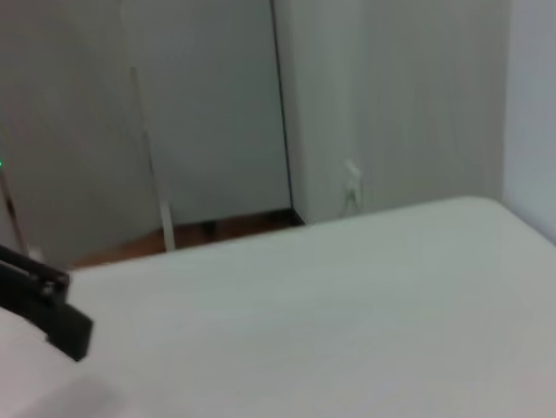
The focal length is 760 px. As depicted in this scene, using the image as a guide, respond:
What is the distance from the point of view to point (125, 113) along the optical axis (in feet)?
6.527

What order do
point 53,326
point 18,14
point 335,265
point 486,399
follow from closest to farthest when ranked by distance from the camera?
point 53,326
point 486,399
point 335,265
point 18,14

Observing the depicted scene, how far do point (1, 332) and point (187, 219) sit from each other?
1548mm

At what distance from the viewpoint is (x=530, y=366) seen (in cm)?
51.7

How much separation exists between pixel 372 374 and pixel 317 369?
0.039 m

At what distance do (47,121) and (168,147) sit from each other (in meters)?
0.306

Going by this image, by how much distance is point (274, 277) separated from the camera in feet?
2.122

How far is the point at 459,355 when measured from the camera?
0.534 meters

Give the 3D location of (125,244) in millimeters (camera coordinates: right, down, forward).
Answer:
(-419, 97, 2134)

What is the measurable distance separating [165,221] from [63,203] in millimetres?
272

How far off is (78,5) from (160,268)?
4.383 ft

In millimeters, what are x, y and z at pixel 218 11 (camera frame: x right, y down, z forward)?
(-146, -488, 1908)

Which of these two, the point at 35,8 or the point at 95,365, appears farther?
the point at 35,8

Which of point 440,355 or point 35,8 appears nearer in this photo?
point 440,355

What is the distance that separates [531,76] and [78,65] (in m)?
1.446

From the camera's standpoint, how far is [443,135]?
104.8 cm

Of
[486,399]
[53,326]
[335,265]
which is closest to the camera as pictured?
[53,326]

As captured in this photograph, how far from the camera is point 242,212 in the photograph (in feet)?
7.109

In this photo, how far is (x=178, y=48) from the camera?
1.941 m

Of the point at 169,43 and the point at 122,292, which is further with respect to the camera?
the point at 169,43

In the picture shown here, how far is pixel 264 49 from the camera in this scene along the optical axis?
1965mm

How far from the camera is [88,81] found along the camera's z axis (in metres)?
1.931

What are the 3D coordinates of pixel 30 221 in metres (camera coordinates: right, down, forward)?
(-0.636, 0.032, 2.024)
